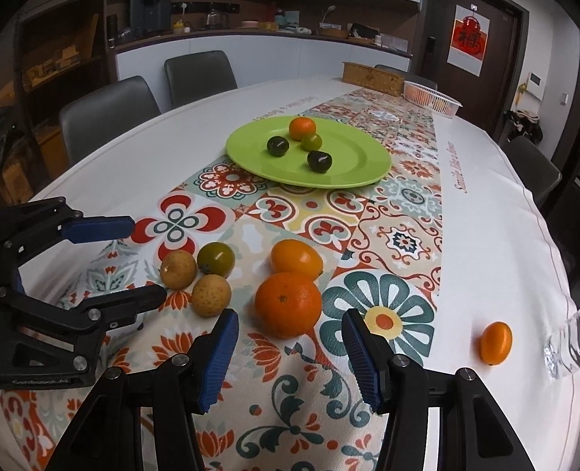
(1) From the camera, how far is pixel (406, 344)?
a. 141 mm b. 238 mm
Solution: a
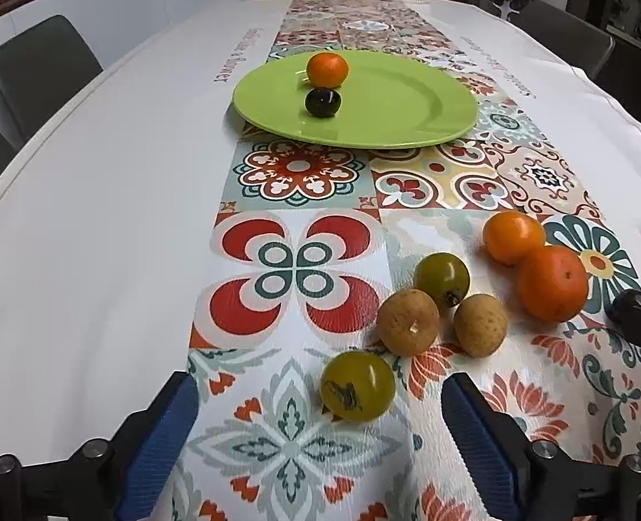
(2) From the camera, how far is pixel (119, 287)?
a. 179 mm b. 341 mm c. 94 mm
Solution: a
